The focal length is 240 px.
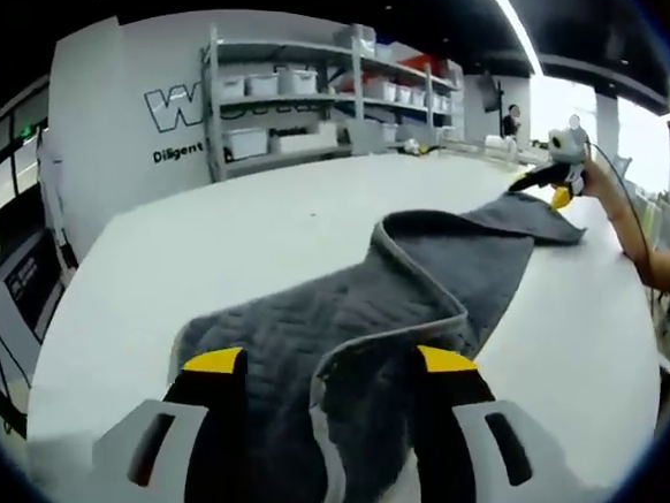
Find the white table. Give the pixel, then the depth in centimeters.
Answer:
[242, 234], 36.7 centimeters

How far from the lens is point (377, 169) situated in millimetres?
813

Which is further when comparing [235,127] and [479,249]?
[235,127]

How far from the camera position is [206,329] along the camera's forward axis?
0.177 m

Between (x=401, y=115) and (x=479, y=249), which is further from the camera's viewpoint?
(x=401, y=115)

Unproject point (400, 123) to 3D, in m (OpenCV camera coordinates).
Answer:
(1.128, -2.171, 3.677)

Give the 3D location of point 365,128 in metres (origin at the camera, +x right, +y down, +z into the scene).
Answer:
(0.312, -1.223, 2.211)

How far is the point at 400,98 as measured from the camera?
2.730 metres

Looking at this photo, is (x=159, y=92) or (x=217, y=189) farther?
(x=159, y=92)

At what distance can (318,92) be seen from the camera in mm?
2625

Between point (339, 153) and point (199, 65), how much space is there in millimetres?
1966

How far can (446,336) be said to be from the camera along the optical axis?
0.439 ft

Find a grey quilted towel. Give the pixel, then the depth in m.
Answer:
(413, 268), 0.203 m

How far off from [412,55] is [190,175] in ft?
14.270

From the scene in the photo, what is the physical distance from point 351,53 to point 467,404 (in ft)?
9.525

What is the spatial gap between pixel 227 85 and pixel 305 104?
1.178 metres

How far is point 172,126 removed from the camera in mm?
1760

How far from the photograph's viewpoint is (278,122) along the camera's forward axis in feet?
8.116

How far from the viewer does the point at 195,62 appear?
63.14 inches
